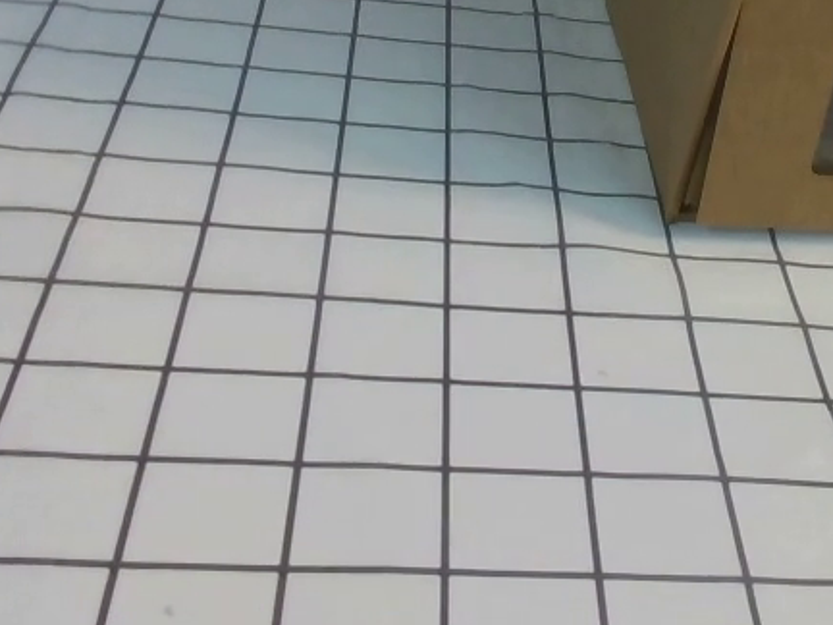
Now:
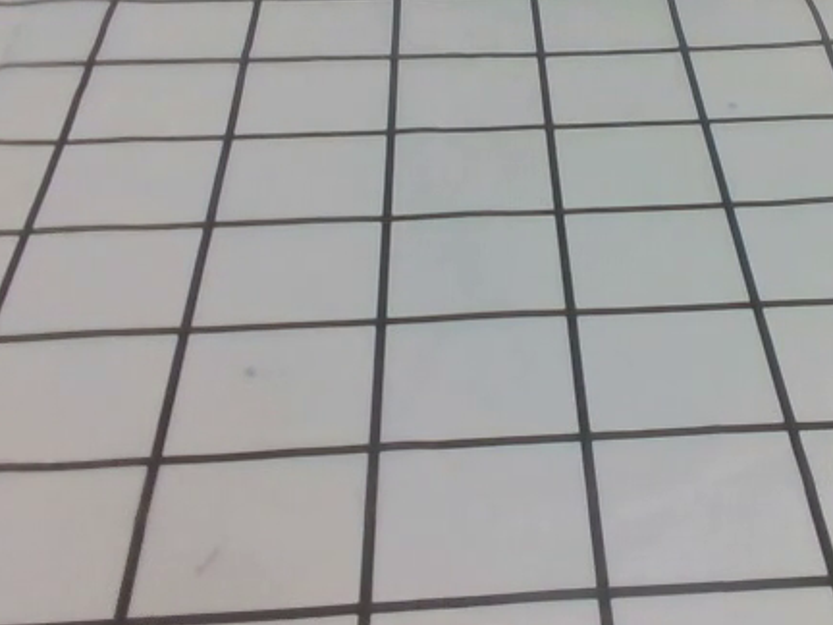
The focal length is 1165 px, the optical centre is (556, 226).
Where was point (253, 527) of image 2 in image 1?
out of view
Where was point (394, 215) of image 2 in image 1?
[304, 461]
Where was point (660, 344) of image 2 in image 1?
[515, 609]
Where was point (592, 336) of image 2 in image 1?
[460, 597]
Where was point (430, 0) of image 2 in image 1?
[357, 240]
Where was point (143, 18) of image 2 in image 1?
[100, 236]
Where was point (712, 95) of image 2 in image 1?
[587, 362]
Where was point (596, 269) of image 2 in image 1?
[470, 530]
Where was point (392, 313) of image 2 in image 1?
[293, 561]
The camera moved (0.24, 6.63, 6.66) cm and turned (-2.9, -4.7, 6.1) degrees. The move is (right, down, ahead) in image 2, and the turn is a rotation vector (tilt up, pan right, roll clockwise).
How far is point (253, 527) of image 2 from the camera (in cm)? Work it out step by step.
Same point in image 1: out of view, so can't triangulate
Depth ≈ 24.7 cm
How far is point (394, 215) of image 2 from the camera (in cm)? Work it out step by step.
Same point in image 1: (304, 461)
Lens distortion: small
Without the rotation = (304, 461) rotated by (2.9, 4.7, -6.1) degrees = (427, 417)
Disparity in y = 417 - 215 = 202 px
Pixels from centre = 417 - 226 = 191 px
Depth = (focal length × move down - pixels from centre × move ahead) / disparity = (1165 × 6.63 - 191 × 6.66) / 202 = (7723.95 - 1272.06) / 202 = 6451.89 / 202 = 31.9 cm
